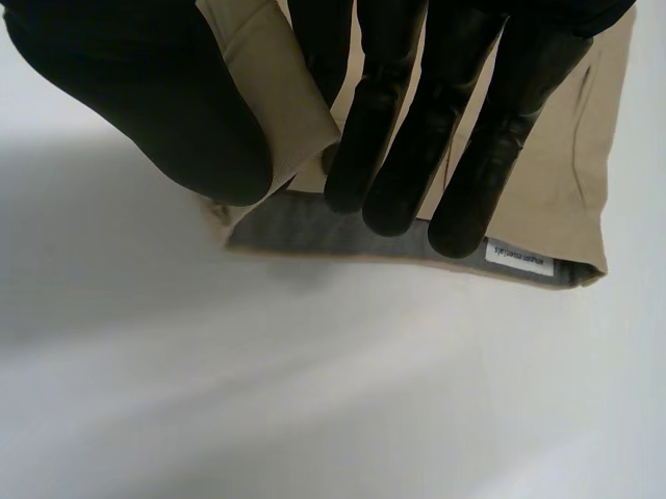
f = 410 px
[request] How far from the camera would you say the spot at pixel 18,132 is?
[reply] 17.2 cm.
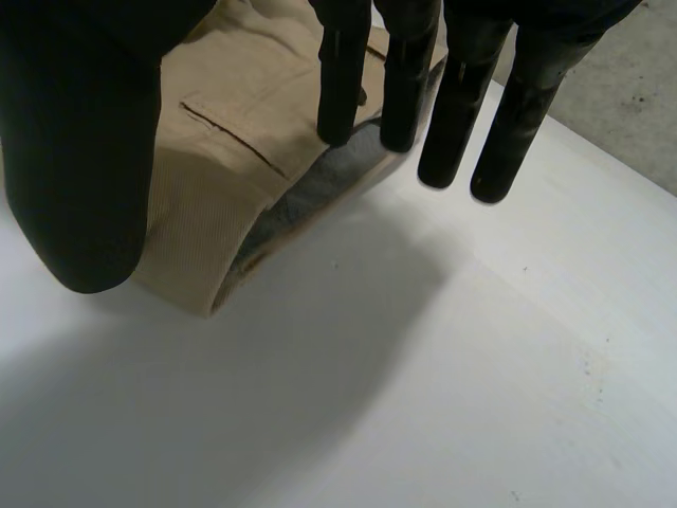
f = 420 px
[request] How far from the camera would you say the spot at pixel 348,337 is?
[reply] 13.2 cm.
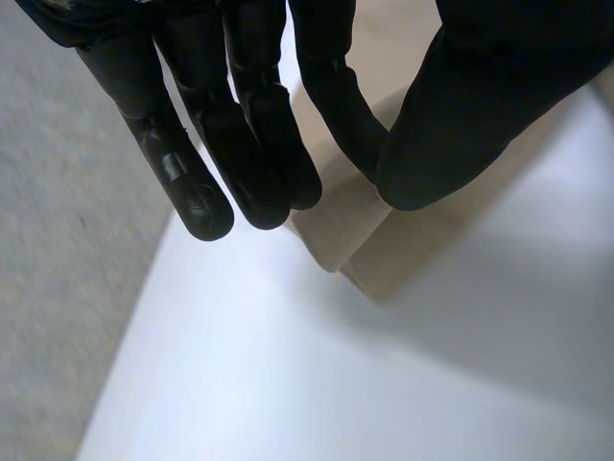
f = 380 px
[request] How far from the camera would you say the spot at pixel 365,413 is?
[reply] 17.6 cm.
